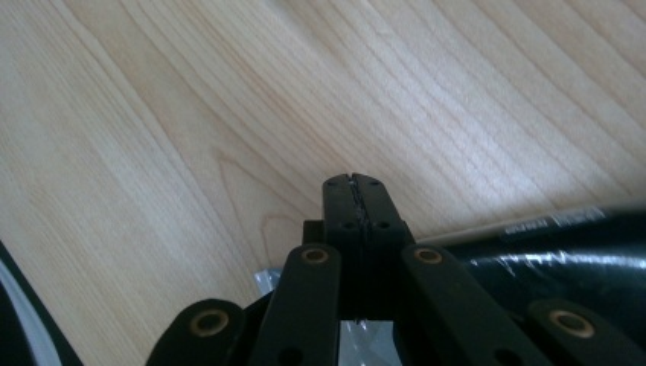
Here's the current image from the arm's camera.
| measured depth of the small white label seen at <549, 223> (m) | 0.087 |
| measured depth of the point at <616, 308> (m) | 0.083 |
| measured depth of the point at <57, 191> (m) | 0.137 |
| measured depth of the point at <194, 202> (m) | 0.127 |
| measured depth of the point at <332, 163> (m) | 0.118 |
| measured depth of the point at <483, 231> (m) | 0.098 |
